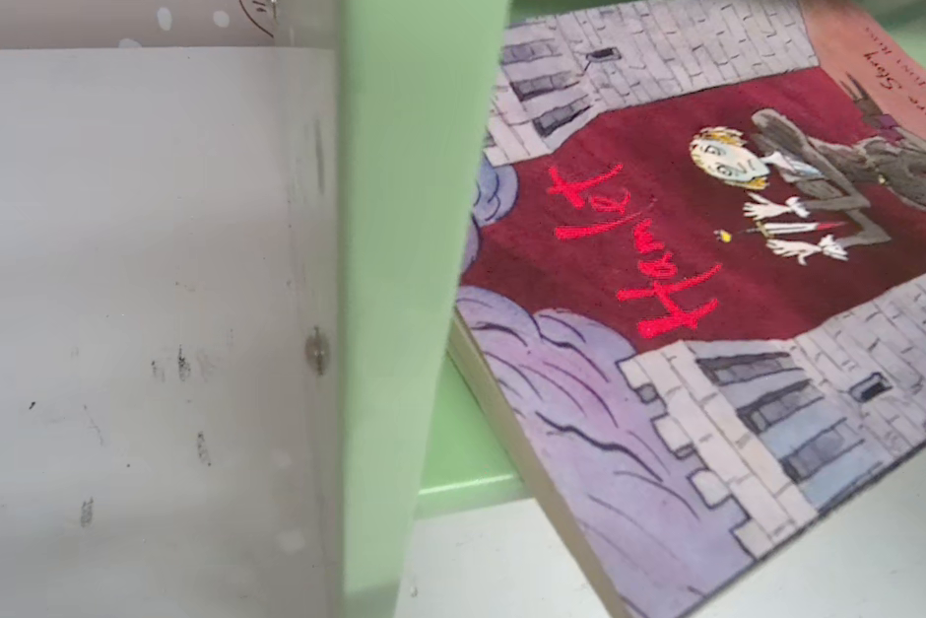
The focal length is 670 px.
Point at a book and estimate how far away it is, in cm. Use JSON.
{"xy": [774, 261], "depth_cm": 15.2}
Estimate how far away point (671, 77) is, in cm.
18.1
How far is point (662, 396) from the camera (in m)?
0.123
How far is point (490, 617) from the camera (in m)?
0.226
